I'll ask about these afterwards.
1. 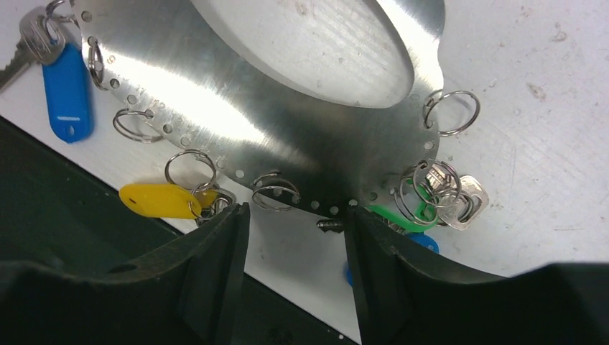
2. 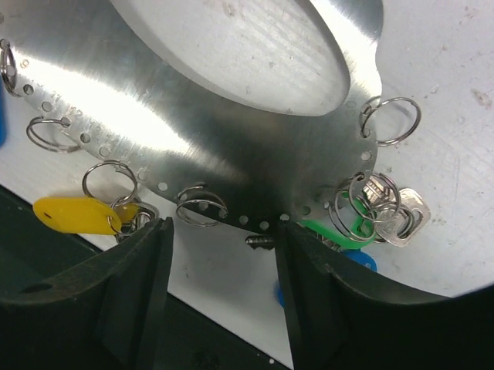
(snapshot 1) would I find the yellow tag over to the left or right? Left
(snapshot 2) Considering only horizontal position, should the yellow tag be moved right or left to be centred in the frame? Right
